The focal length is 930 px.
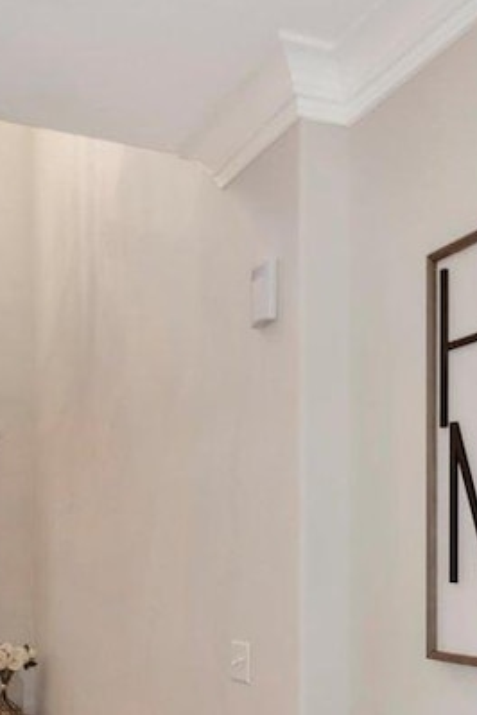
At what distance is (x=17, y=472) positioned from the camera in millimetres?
5361

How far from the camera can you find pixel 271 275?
253 cm

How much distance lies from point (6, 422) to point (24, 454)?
0.21 m

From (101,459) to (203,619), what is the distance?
1.38 metres

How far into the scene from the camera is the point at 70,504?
455cm

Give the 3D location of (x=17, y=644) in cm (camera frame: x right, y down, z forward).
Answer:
(-128, 165, 511)

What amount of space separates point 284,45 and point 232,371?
869 millimetres

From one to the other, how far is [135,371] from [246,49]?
1538mm

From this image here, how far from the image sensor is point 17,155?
5675mm

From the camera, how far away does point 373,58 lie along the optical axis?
2.37 metres

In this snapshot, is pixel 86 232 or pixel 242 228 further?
pixel 86 232

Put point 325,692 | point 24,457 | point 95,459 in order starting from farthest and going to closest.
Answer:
point 24,457, point 95,459, point 325,692

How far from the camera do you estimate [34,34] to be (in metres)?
2.35

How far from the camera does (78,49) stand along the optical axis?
2.41m

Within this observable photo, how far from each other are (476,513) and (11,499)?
3.93 meters

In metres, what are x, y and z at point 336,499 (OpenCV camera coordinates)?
(0.25, 0.36, 2.33)

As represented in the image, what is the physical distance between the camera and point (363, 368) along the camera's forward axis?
234cm

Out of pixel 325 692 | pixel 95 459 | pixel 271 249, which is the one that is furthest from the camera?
pixel 95 459

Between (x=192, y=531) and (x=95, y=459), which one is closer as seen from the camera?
(x=192, y=531)

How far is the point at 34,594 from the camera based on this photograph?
5.22 m

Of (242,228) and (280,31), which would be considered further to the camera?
(242,228)

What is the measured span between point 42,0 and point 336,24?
672 mm

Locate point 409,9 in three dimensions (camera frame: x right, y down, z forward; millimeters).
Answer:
(372, -741, 2214)
